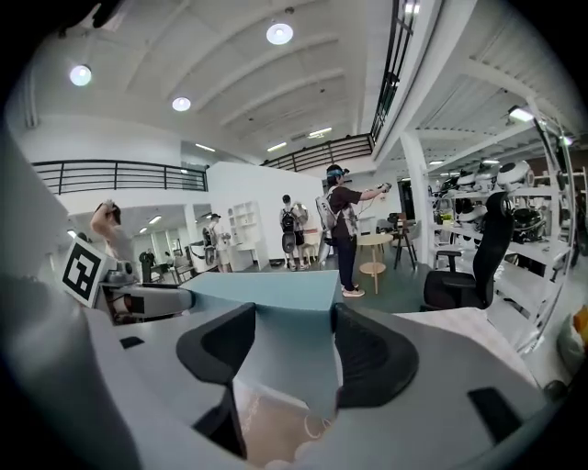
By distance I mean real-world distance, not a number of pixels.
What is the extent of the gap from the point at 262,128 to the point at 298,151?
9.401 feet

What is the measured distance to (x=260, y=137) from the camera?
21.069 ft

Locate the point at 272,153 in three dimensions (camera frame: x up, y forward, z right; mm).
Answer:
(5143, 7793, -1387)

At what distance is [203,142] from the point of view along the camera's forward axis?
4.36 metres

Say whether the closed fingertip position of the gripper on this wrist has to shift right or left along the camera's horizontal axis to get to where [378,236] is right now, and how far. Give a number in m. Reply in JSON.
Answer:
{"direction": "right", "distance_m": 1.185}

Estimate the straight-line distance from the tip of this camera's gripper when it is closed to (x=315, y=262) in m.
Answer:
3.32

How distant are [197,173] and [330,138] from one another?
6.99 metres

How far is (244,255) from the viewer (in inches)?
157.85

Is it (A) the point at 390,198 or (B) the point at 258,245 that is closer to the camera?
(B) the point at 258,245

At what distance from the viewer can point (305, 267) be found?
3095 millimetres

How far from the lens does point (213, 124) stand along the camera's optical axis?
460.7cm

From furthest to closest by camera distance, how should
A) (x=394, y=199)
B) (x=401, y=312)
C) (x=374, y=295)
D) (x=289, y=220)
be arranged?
(x=394, y=199), (x=289, y=220), (x=374, y=295), (x=401, y=312)

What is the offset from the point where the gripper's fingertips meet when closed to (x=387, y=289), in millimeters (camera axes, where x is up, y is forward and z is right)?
(-672, 1524, 1271)

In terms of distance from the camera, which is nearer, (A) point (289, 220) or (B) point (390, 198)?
(A) point (289, 220)

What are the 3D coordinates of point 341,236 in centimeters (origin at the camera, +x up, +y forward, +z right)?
(0.4, 159.7, 55.0)

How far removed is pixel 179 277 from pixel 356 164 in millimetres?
6325

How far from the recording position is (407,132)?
64.54 inches

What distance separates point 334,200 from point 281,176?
7.912ft

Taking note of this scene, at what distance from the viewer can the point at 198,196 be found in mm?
4096

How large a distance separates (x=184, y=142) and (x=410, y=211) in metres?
11.41

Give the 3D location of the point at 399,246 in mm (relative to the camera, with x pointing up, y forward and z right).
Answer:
(-161, 1973, 1718)

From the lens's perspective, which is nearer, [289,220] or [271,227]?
[289,220]

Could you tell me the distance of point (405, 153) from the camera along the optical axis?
1.86 m

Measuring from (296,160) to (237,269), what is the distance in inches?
171.54

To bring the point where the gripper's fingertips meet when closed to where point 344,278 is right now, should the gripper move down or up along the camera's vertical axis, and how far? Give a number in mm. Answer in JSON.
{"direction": "down", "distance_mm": 496}

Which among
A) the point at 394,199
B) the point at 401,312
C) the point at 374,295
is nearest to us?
the point at 401,312

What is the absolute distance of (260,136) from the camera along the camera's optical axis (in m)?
6.36
